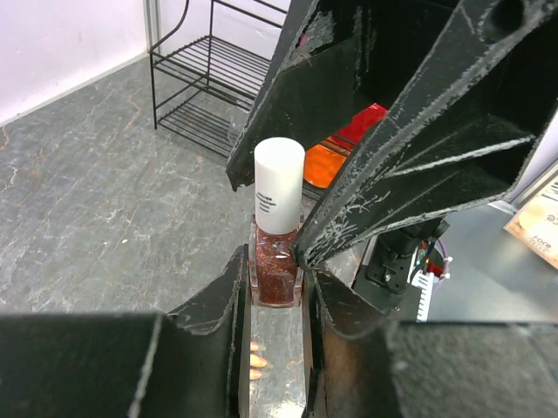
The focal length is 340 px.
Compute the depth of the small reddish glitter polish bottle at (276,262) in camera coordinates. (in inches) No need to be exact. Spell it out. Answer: five inches
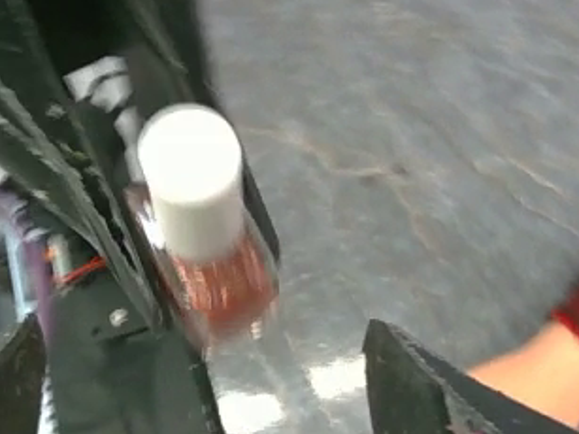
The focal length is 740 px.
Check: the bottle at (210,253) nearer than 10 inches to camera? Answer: yes
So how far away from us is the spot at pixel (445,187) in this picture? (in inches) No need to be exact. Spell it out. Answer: twenty-three inches
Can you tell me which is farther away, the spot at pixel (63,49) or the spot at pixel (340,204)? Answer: the spot at pixel (340,204)
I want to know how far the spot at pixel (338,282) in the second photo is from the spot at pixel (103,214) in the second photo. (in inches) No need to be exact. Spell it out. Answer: sixteen inches
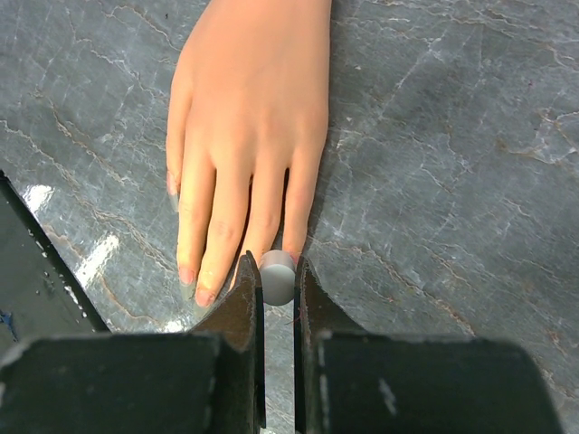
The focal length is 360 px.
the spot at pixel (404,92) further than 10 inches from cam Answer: no
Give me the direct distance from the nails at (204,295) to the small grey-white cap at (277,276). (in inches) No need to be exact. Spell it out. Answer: three inches
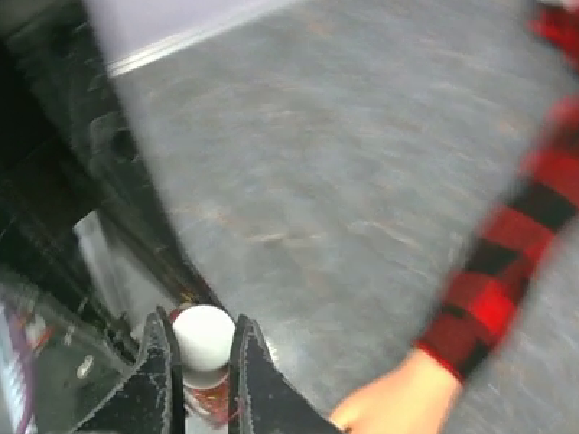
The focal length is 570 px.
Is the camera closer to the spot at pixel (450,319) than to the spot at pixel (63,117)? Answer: no
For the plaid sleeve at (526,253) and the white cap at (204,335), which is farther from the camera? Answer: the plaid sleeve
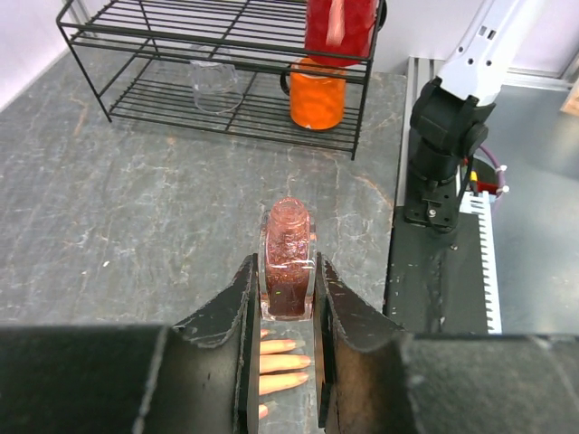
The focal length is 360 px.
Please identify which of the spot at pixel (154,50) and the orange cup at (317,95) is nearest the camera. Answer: the orange cup at (317,95)
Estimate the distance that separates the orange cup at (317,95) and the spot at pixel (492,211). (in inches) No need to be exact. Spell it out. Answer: twelve inches
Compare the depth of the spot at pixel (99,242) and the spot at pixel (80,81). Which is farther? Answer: the spot at pixel (80,81)
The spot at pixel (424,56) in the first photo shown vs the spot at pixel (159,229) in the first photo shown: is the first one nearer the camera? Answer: yes
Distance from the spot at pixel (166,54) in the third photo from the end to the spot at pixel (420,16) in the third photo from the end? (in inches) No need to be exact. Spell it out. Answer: six inches
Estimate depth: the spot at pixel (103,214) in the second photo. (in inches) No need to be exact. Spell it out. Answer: six inches
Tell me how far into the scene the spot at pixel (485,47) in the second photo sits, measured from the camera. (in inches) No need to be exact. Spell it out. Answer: twenty-four inches
